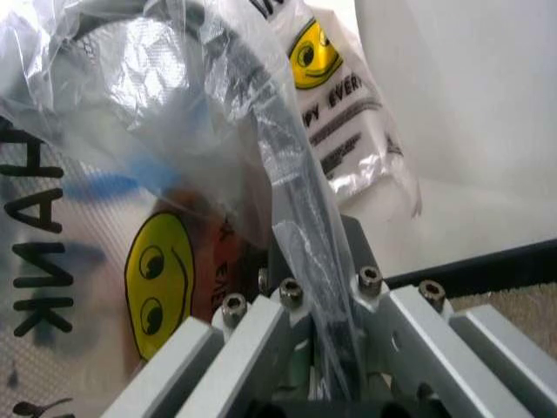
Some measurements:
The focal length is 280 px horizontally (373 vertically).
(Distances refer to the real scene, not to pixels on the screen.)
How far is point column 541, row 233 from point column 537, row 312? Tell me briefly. Approximately 7.9 cm.
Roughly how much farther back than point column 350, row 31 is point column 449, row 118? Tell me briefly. Point column 449, row 118 sits 9.8 cm further back.
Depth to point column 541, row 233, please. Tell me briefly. Estimated at 36.9 cm.
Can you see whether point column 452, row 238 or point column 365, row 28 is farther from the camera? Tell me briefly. It would be point column 452, row 238.
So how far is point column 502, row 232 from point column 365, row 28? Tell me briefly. Straight line: 28.4 cm.
